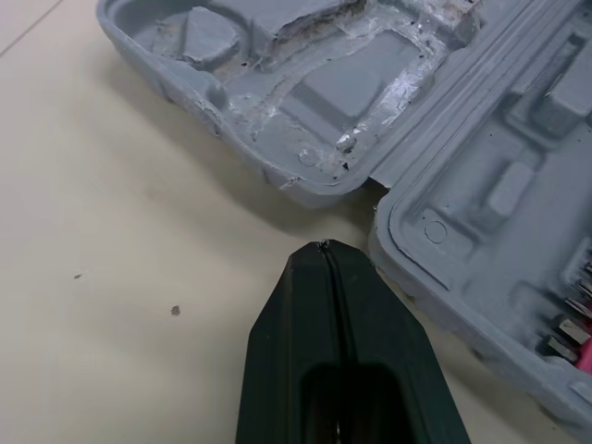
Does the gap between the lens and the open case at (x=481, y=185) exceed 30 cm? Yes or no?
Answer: no
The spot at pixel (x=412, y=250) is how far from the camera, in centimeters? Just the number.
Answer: 10.0
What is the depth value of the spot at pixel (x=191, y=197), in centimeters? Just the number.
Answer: 12.1
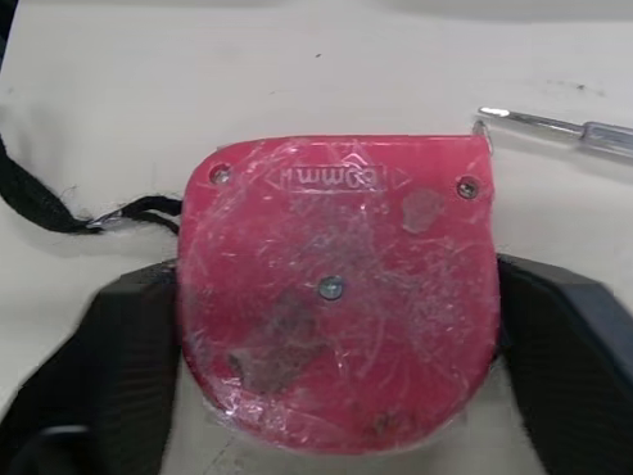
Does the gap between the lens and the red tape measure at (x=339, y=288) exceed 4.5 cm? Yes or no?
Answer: yes
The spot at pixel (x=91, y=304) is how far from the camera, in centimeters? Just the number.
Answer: 7.5
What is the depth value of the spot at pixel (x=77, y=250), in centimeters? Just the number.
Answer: 10.2
